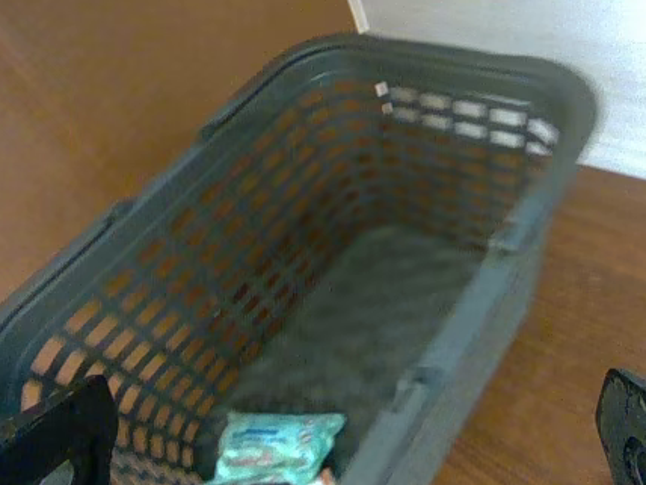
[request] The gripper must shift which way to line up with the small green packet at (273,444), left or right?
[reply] left
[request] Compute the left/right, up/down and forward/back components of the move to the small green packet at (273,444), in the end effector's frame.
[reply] left by 7.9 cm, down by 30.6 cm and forward by 24.6 cm
